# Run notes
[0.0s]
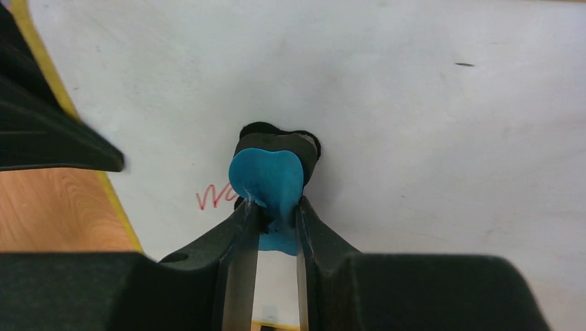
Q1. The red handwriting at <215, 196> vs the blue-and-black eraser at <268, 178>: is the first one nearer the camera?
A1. No.

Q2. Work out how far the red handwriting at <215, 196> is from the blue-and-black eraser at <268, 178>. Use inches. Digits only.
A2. 2.5

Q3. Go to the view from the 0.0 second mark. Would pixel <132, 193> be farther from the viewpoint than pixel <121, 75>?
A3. Yes.

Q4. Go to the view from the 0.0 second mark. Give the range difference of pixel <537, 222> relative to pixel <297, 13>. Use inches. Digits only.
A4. 1.7

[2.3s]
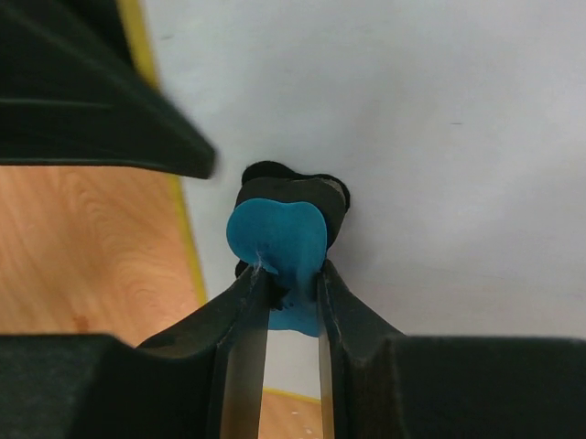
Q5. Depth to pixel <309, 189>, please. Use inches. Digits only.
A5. 4.8

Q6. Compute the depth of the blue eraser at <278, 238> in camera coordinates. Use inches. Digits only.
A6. 4.7

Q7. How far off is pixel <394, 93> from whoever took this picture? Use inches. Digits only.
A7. 4.4

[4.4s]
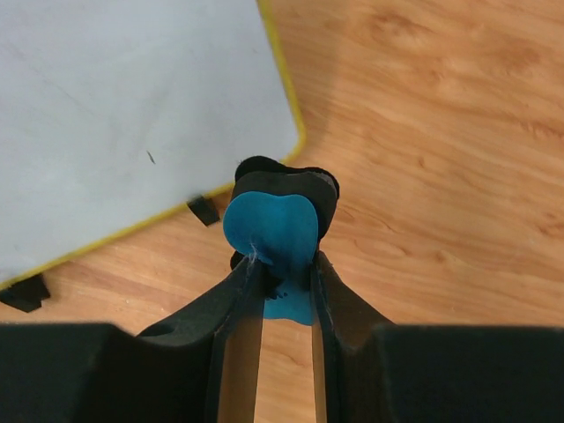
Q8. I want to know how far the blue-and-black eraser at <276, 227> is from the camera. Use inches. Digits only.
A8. 4.6

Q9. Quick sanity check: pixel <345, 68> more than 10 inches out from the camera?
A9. Yes.

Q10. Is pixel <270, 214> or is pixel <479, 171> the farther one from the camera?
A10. pixel <479, 171>

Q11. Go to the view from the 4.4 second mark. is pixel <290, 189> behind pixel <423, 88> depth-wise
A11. No.

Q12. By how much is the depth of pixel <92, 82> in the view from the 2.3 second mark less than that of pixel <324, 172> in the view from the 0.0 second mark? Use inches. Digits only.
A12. 1.7

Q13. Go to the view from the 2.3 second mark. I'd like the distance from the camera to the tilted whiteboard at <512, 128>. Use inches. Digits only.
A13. 4.3

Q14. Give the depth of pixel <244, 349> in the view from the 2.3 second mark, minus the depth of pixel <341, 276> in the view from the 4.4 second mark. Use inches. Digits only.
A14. -8.8

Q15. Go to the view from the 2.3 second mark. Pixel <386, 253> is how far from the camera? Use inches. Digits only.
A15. 6.0

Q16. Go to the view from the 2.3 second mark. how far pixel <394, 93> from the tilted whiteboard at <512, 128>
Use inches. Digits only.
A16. 1.4

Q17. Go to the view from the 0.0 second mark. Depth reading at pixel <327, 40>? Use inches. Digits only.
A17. 4.3

